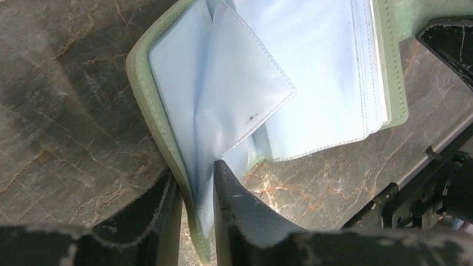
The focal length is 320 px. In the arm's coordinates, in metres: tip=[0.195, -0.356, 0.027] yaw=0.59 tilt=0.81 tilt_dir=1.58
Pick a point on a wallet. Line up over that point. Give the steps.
Wallet: at (264, 66)
Going straight down, the gripper lands at: (196, 167)
Gap right in the image ≈ 0.029 m
Gap up in the image ≈ 0.045 m
Image right, in the arm's axes = (cos(yaw), sin(yaw)) = (cos(0.59), sin(0.59)) = (0.831, 0.556)
Image up, in the arm's axes = (-sin(yaw), cos(yaw)) = (-0.556, 0.831)
Move = gap right × image right + gap up × image up = 0.029 × (0.831, 0.556) + 0.045 × (-0.556, 0.831) = (-0.001, 0.054) m
Goal = tip + move = (0.195, -0.356) + (-0.001, 0.054) = (0.194, -0.302) m
Length of the move = √((-0.001)² + 0.054²) = 0.054 m
Already lined up (within 0.02 m)? 0.054 ≥ 0.02, so no
